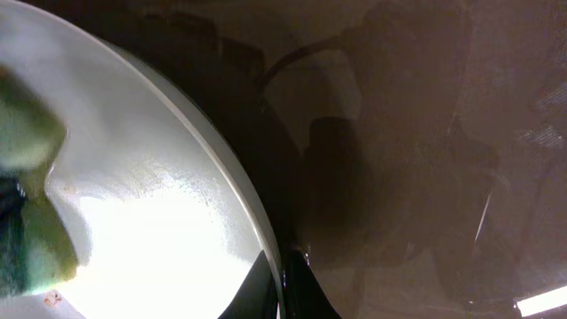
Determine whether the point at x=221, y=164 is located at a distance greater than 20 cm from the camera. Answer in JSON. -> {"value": false}
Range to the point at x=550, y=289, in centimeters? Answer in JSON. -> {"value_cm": 7.8}
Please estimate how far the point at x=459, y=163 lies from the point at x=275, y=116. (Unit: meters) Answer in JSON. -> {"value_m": 0.053}
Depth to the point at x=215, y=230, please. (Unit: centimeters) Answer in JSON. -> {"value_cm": 11.1}
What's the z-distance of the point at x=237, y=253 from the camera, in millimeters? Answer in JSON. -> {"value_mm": 111}
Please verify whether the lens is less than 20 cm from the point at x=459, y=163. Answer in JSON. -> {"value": true}
